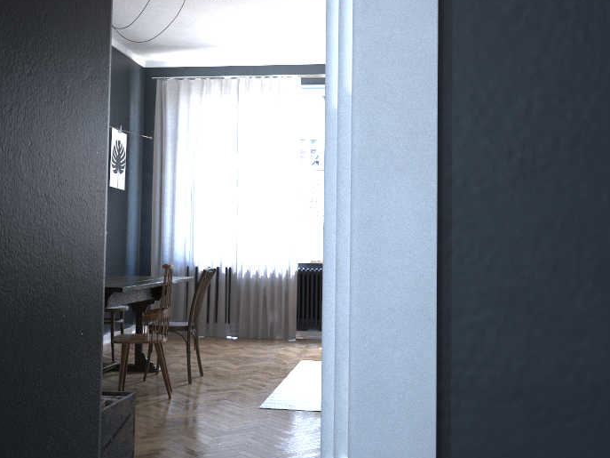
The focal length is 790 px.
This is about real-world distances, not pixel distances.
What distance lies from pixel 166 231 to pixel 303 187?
61.9 inches

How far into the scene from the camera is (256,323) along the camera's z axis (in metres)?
8.32

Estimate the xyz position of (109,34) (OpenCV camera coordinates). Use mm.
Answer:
(-739, -735, 2933)

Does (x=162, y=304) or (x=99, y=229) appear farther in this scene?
(x=162, y=304)

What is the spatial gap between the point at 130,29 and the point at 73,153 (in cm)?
507

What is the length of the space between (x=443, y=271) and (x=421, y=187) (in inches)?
3.2

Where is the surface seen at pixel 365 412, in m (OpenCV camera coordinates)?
(0.05, 0.16, 0.68)

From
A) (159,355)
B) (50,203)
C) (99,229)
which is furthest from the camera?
(159,355)

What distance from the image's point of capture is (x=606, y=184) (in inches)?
27.3

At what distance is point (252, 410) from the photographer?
4.75 m

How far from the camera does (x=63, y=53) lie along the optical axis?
2.54 meters

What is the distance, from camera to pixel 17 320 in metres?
2.27

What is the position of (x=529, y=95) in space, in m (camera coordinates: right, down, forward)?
(0.20, -0.12, 0.70)

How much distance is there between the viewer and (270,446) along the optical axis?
12.8ft

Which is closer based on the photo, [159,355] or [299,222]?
[159,355]

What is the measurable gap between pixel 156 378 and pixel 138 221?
3191 millimetres

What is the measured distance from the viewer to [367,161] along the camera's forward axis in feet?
2.26

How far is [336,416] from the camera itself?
2.31 ft

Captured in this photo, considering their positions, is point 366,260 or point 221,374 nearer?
point 366,260

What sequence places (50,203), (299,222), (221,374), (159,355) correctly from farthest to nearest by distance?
(299,222) > (221,374) > (159,355) > (50,203)

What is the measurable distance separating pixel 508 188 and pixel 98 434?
2.52m

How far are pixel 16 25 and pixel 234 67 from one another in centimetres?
648

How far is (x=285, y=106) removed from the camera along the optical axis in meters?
8.29
